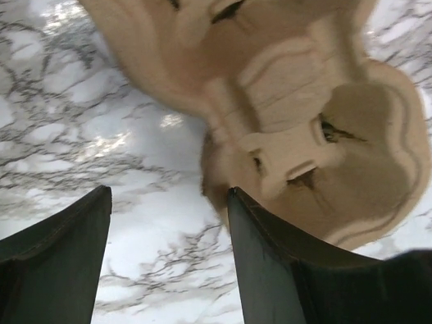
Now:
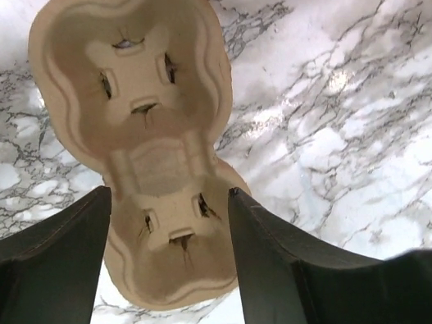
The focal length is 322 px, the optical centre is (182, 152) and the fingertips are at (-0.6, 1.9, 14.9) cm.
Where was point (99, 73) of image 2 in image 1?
out of view
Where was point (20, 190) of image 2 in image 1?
[15, 133]
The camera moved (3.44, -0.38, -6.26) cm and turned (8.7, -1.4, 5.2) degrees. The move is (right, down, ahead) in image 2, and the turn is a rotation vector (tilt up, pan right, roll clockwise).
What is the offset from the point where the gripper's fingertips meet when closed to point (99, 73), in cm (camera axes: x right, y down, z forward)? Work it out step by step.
In image 1: out of view, so can't triangulate
Depth ≈ 21.1 cm
Right of the camera = (x − centre x) × depth / focal length = (99 − 182) × 21.1 / 322 = -5.4 cm
Down from the camera = (y − centre y) × depth / focal length = (73 − 152) × 21.1 / 322 = -5.2 cm
From the fingertips = (right, down, depth) − fingertips = (-5.4, -5.2, 21.1) − (-0.6, 1.9, 14.9) = (-4.8, -7.1, 6.2) cm
Is that point where the fingertips would close? no
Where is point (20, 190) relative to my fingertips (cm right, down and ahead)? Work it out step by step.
In image 1: (15, 133)
Lens distortion: small
With the camera's turn undone = (15, 133) rotated by (-8.7, 1.4, -5.2) degrees = (25, 197)
Parallax in y = 197 − 190 = 7 px, too small to triangulate
Depth ≈ 25.6 cm
Right of the camera = (x − centre x) × depth / focal length = (20 − 182) × 25.6 / 322 = -12.9 cm
Down from the camera = (y − centre y) × depth / focal length = (190 − 152) × 25.6 / 322 = 3.0 cm
From the fingertips = (right, down, depth) − fingertips = (-12.9, 3.0, 25.6) − (-0.6, 1.9, 14.9) = (-12.3, 1.1, 10.7) cm
Is that point where the fingertips would close? no
